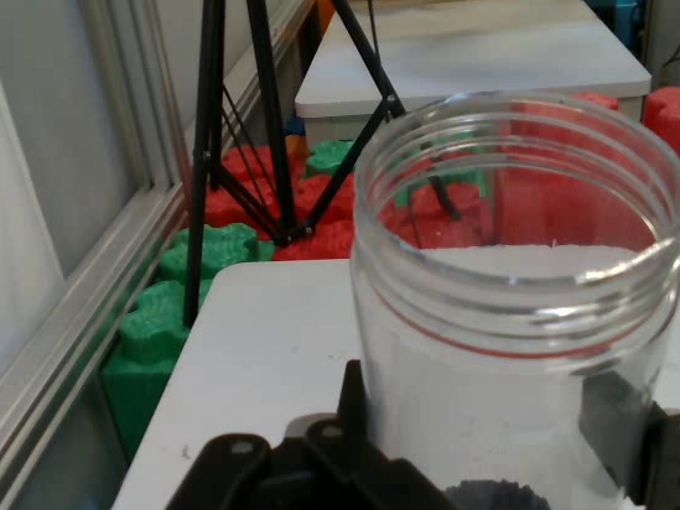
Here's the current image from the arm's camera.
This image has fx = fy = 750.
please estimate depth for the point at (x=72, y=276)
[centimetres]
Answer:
87.6
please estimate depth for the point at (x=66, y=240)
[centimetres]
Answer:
90.9
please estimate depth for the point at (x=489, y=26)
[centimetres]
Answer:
171.0
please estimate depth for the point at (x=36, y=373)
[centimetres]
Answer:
71.5
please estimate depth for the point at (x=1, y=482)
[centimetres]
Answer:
62.2
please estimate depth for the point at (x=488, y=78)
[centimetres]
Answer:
135.7
